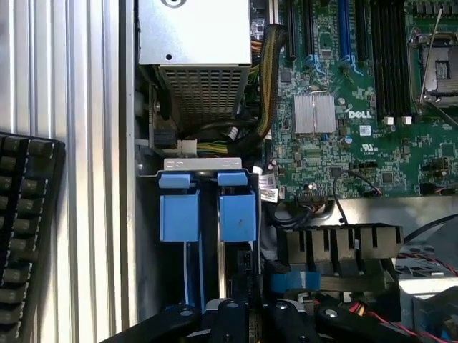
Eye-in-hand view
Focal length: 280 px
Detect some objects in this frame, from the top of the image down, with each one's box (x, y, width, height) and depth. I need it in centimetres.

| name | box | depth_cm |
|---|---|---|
| black memory slot | [302, 0, 13, 56] | 30.7 |
| green motherboard | [270, 0, 188, 200] | 30.9 |
| black memory slot | [286, 0, 10, 61] | 30.2 |
| black memory slot | [355, 0, 14, 61] | 31.4 |
| silver heatsink | [138, 0, 113, 129] | 15.4 |
| black memory slot | [371, 1, 14, 118] | 31.4 |
| black memory slot | [398, 1, 13, 115] | 31.5 |
| black memory slot | [392, 4, 15, 113] | 31.6 |
| black memory slot | [381, 5, 14, 111] | 31.1 |
| black memory slot | [386, 6, 15, 111] | 31.0 |
| black memory slot | [377, 7, 12, 111] | 31.3 |
| black cable bundle | [228, 24, 59, 132] | 22.7 |
| silver heatsink | [293, 92, 43, 42] | 29.8 |
| black cable bundle | [180, 119, 75, 20] | 21.5 |
| black keyboard | [0, 132, 65, 211] | 28.1 |
| black cable bundle | [263, 203, 50, 26] | 28.8 |
| black cable bundle | [404, 214, 54, 30] | 27.3 |

